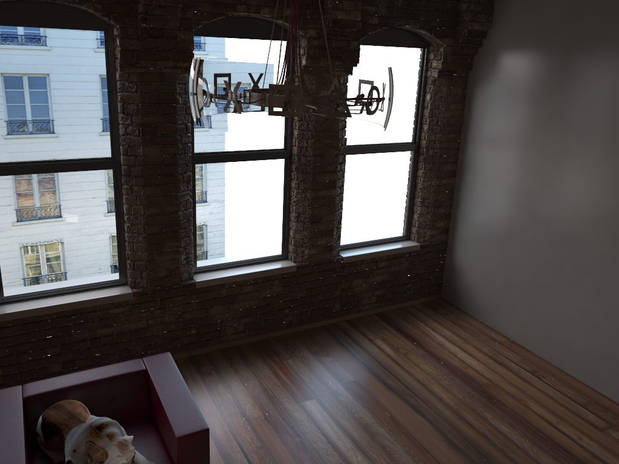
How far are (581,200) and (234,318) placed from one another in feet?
10.2

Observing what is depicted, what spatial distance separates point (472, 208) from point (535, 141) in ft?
3.32

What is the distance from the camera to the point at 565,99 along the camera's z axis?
14.5 ft

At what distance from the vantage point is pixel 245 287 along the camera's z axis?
476cm

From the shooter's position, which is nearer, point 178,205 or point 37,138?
point 37,138

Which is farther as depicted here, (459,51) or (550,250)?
(459,51)

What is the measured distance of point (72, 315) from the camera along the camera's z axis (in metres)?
4.10

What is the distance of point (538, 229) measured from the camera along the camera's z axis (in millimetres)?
4783

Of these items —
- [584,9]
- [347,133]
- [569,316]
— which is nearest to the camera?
[347,133]

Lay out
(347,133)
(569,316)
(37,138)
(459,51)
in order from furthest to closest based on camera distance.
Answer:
1. (459,51)
2. (569,316)
3. (37,138)
4. (347,133)

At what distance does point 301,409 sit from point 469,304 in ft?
7.93

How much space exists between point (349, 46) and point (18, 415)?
11.6ft

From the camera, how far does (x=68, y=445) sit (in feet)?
9.29

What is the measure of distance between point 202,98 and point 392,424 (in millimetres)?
2993

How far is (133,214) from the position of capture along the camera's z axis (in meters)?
4.15

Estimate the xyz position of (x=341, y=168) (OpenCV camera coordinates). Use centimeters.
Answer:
(30, -36, 496)

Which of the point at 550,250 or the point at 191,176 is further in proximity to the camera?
the point at 550,250

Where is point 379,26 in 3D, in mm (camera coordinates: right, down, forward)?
(612, -1567, 4650)

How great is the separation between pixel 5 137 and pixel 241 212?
1899 millimetres

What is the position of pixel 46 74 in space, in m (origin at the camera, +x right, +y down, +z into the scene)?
(-1.84, -0.93, 3.74)

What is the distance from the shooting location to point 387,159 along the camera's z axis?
17.6 ft

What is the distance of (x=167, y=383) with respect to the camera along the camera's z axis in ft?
10.8

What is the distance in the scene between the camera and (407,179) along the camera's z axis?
5.54 metres
